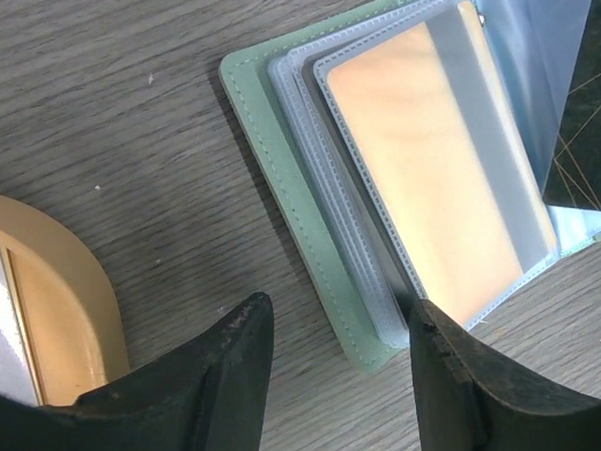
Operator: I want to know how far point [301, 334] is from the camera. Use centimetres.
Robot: 16.0 centimetres.
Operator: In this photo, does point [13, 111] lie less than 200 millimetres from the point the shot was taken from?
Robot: Yes
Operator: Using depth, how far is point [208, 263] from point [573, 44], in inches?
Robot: About 5.1 inches, straight-line.
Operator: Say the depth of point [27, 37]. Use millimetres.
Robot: It's about 135 millimetres away.
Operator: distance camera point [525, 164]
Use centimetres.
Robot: I'd say 15.3 centimetres.
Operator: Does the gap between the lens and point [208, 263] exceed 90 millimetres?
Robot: Yes
